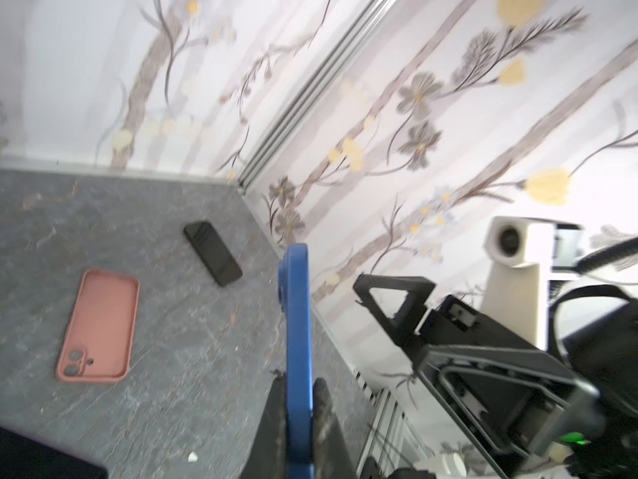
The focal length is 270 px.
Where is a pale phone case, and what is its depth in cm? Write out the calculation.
Pixel: (96, 350)
Edge pixels: (90, 382), (110, 271)
Apparent size = sqrt((110 - 90)^2 + (382 - 271)^2) = 113 px
True size: about 15.0 cm
Distance from the camera = focal length * true size / apparent size = 270 * 15.0 / 113 = 35.8 cm
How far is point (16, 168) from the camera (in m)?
0.417
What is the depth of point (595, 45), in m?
0.493
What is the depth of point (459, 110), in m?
0.604
